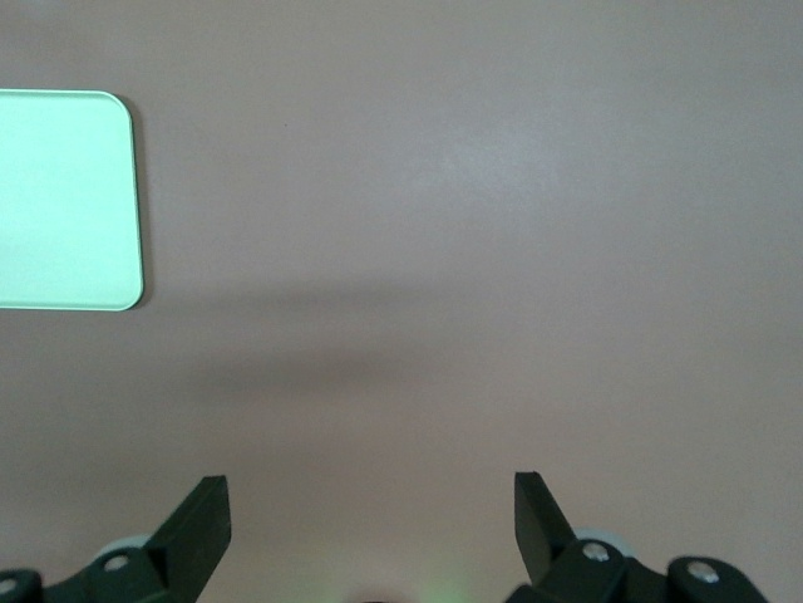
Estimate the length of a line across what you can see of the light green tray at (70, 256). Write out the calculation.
Physical size ≈ 26.9 cm
Opposite edges: (71, 92), (71, 309)
Size in the image = 309 - 92 = 217 px
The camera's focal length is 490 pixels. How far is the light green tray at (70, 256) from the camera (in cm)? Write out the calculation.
Depth = focal length · physical size / size in the image = 490 · 26.9 / 217 = 60.7 cm
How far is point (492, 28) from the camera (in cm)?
55.4
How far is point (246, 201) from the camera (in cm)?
59.9
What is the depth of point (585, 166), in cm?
57.9
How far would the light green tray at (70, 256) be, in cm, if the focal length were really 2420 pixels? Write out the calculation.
Depth = focal length · physical size / size in the image = 2420 · 26.9 / 217 = 300.0 cm
